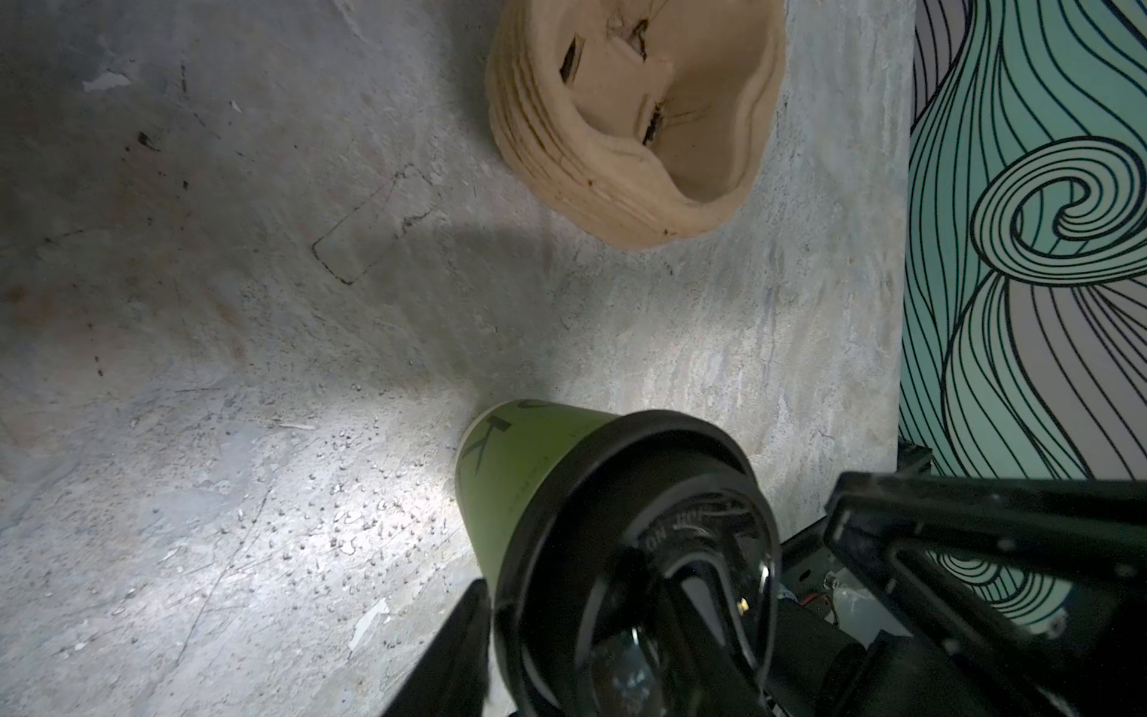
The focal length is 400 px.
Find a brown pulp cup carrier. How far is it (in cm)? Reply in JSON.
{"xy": [631, 91], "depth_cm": 18.1}
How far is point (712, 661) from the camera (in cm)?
6.8
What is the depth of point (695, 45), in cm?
17.3
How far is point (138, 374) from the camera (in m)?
0.14
